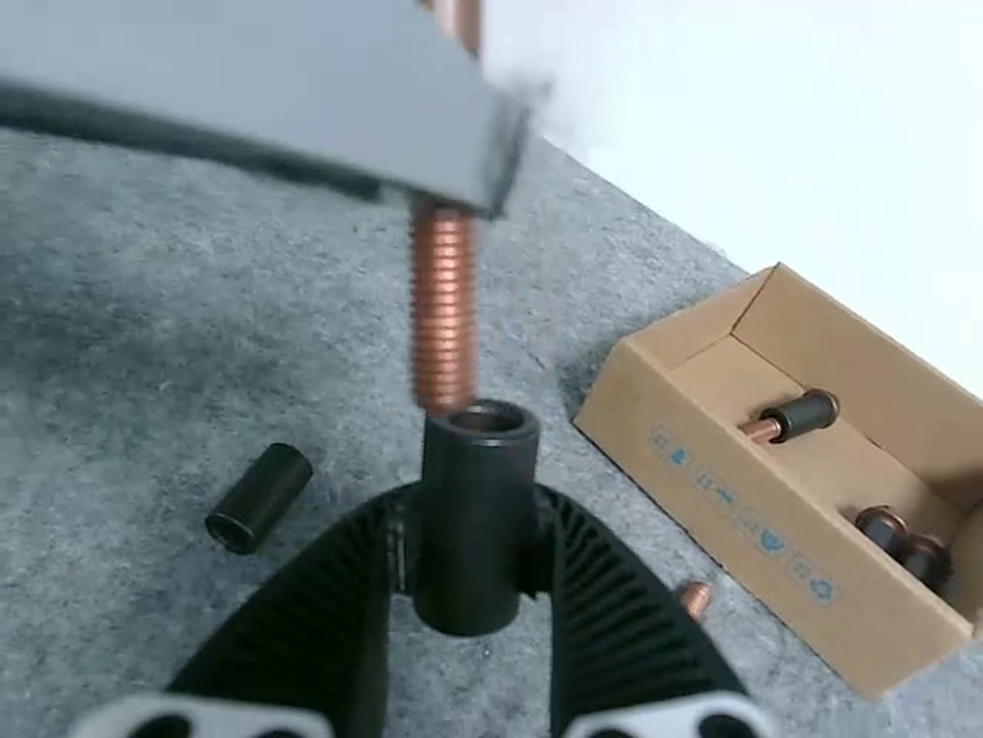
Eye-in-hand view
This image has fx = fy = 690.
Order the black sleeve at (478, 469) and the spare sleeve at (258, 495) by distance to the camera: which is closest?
the black sleeve
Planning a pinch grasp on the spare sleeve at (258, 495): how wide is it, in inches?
0.7 in
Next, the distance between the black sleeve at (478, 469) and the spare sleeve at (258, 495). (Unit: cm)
13.4 cm
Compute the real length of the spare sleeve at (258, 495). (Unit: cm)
3.8 cm
